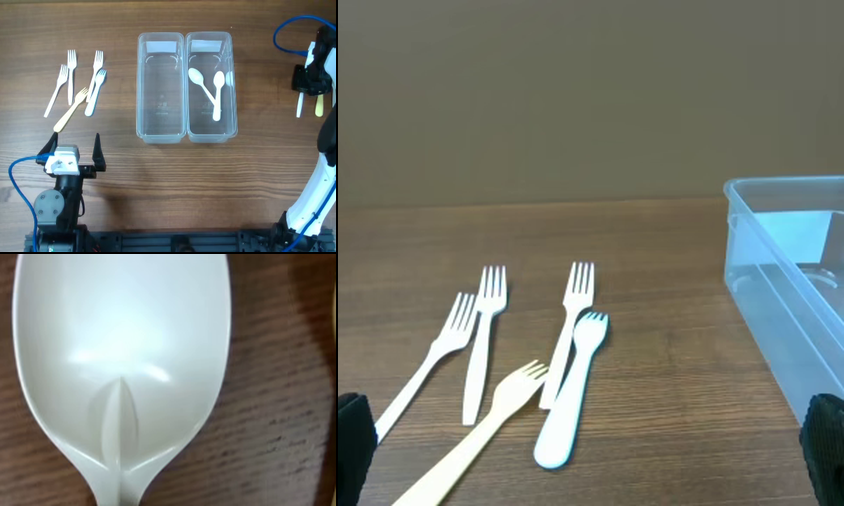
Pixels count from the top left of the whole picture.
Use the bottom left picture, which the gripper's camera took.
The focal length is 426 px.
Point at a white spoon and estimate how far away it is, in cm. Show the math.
Position in the image: (120, 318)
Endpoints: (21, 381), (221, 381)
Apparent span = 221 - 21 = 200 px
Real span ~ 3.9 cm
Depth = focal length * real span / apparent span = 426 * 3.9 / 200 = 8.3 cm
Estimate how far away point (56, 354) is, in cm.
7.9
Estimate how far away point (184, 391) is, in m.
0.081
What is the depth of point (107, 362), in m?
0.079
